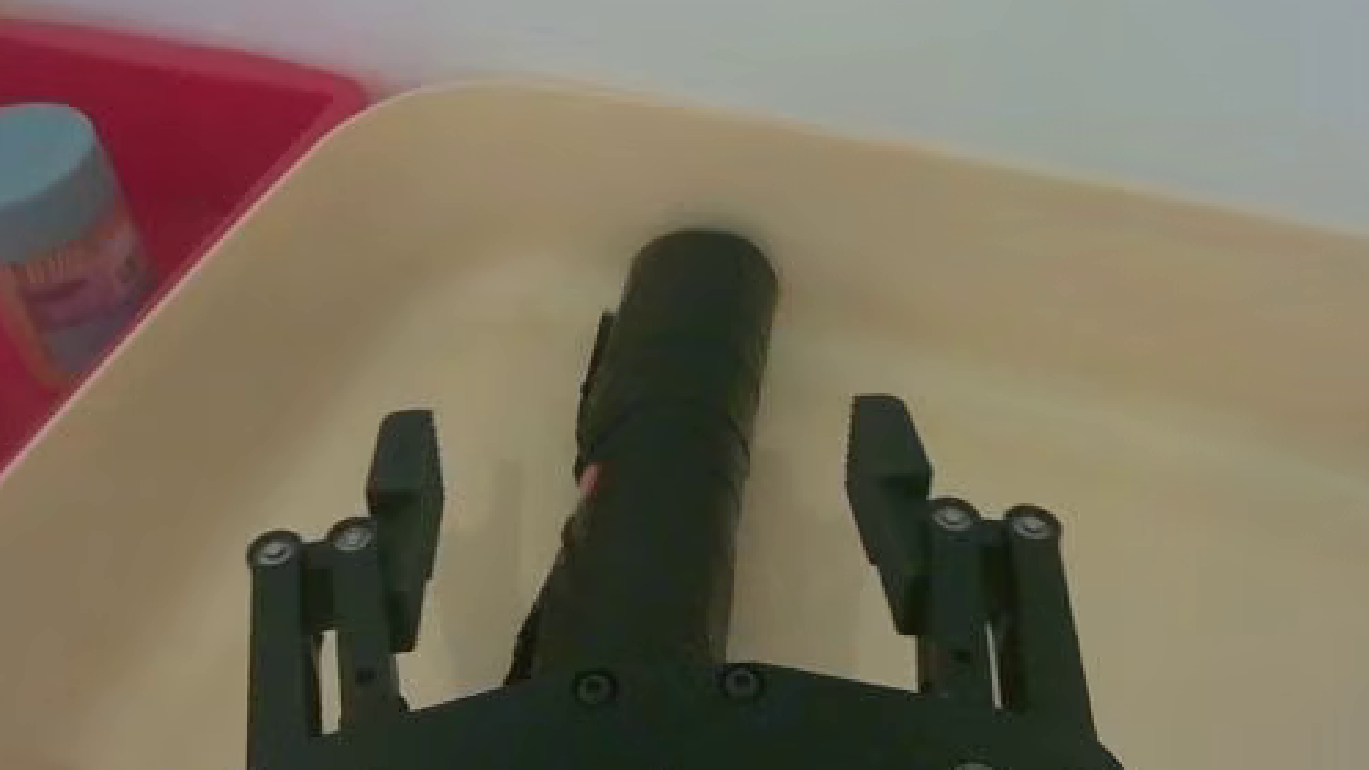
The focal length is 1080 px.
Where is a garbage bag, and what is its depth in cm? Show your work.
Position in the image: (666, 433)
Edges: (579, 446), (742, 484)
Size in the image = √((742 − 579)² + (484 − 446)²) = 167 px
Actual size ≈ 4.2 cm
Depth = focal length × actual size ÷ size in the image = 1080 × 4.2 ÷ 167 = 27.2 cm
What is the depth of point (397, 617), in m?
0.146
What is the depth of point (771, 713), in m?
0.112
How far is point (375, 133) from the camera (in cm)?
32.3
